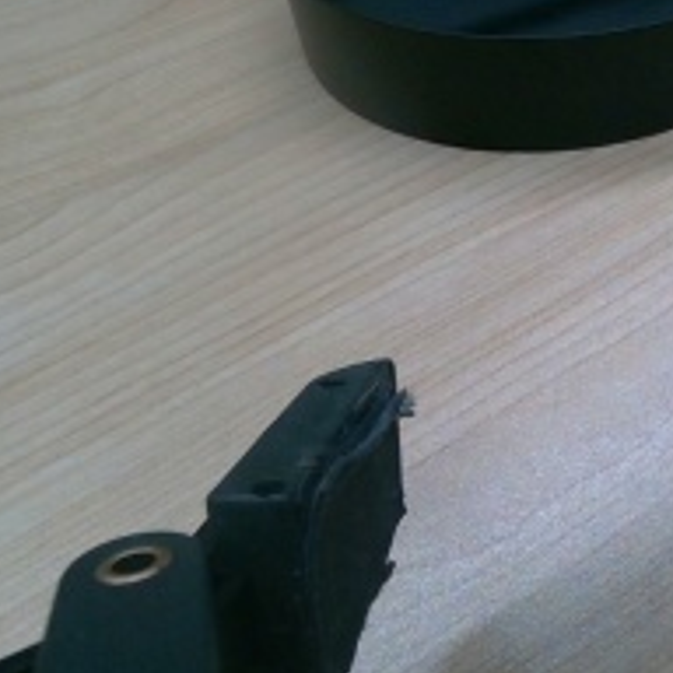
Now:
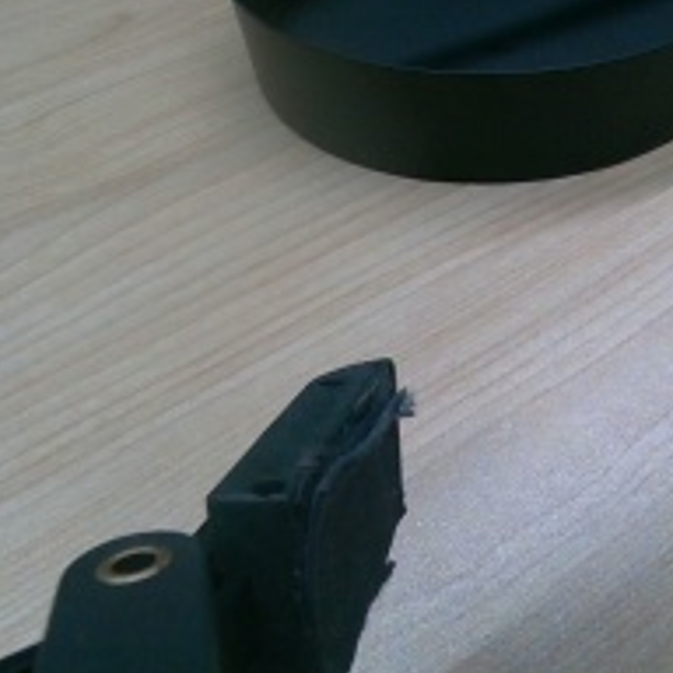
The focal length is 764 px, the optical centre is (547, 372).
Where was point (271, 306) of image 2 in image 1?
[317, 273]
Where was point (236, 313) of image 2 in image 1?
[283, 279]
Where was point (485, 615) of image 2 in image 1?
[526, 576]
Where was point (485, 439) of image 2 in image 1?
[527, 404]
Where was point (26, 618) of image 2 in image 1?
hidden
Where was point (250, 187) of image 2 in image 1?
[297, 157]
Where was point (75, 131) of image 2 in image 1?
[128, 104]
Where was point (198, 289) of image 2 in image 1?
[245, 255]
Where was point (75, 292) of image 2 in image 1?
[128, 259]
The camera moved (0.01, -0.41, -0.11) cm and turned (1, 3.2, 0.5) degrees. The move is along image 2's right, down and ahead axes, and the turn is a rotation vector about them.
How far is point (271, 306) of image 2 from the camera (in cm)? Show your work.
Same point in image 1: (317, 273)
Lens distortion: small
Without the rotation = (317, 273) rotated by (-1, -3.2, -0.5) degrees = (269, 287)
Parallax in y = 287 - 306 = -19 px
Pixels from centre = 287 - 372 = -85 px
Depth = (focal length × move down - pixels from centre × move ahead) / parallax = (764 × (-0.41) - (-85) × (-0.11)) / (-19) = (-313.24 - 9.35) / (-19) = -322.59 / (-19) = 17.0 cm
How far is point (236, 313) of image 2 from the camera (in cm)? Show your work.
Same point in image 1: (283, 279)
Lens distortion: small
Without the rotation = (283, 279) rotated by (-1, -3.2, -0.5) degrees = (234, 293)
Parallax in y = 293 - 313 = -20 px
Pixels from centre = 293 - 372 = -79 px
Depth = (focal length × move down - pixels from centre × move ahead) / parallax = (764 × (-0.41) - (-79) × (-0.11)) / (-20) = (-313.24 - 8.69) / (-20) = -321.93 / (-20) = 16.1 cm
